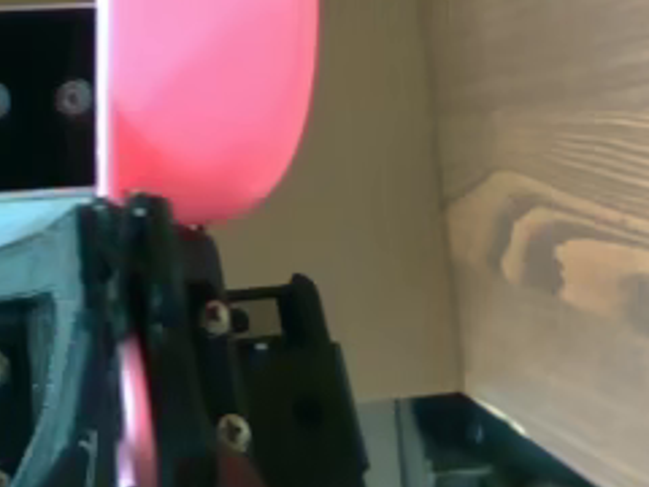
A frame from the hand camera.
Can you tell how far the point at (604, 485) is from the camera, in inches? 29.4 in
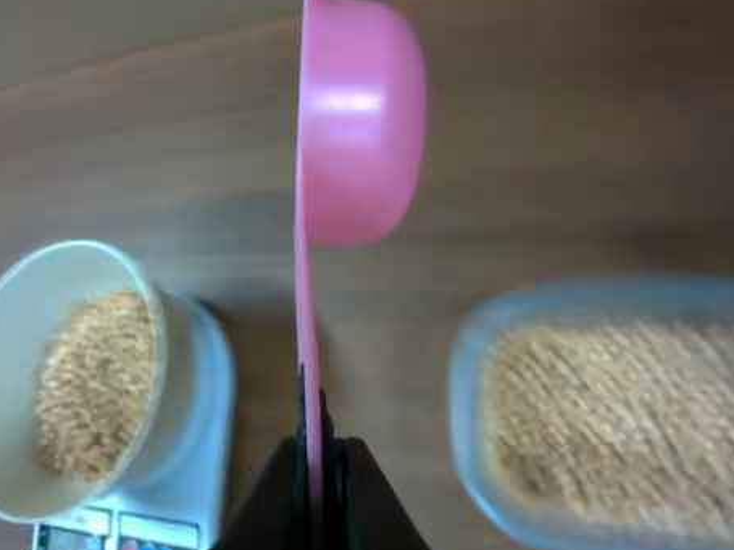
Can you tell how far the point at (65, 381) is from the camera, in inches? 13.4 in
